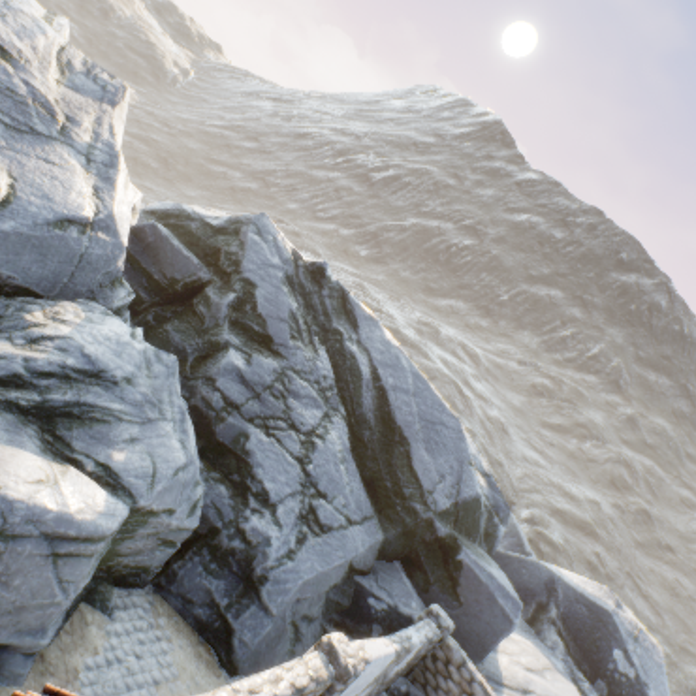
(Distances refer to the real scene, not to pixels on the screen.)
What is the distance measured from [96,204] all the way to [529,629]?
2036 centimetres

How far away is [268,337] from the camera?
17603mm

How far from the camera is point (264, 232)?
1979cm

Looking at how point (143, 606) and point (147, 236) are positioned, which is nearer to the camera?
point (143, 606)

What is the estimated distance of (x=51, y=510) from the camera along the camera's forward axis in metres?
9.38

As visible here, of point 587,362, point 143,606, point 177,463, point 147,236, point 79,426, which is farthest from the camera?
point 587,362

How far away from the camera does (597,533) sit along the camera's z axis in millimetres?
47672

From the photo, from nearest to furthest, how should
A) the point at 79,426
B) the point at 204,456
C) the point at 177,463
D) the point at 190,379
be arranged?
1. the point at 79,426
2. the point at 177,463
3. the point at 204,456
4. the point at 190,379

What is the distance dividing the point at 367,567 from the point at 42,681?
27.9 feet

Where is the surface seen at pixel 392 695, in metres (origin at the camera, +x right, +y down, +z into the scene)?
(0.94, 8.05, 15.96)

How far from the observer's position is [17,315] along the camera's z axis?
463 inches

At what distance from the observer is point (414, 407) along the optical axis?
20.4m

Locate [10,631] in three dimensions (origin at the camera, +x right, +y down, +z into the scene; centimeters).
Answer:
(-504, 411, 935)

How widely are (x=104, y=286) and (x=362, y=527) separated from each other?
8910mm

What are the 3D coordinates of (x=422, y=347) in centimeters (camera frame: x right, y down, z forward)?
(578, -40, 4954)

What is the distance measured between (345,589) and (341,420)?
4.27 m

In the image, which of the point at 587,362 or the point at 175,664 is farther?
the point at 587,362

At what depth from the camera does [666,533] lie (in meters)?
59.8

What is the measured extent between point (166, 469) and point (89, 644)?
10.3ft

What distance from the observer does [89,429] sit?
37.3ft

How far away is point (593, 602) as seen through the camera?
79.0ft

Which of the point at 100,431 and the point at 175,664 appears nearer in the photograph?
the point at 100,431

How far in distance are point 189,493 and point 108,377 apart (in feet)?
9.45
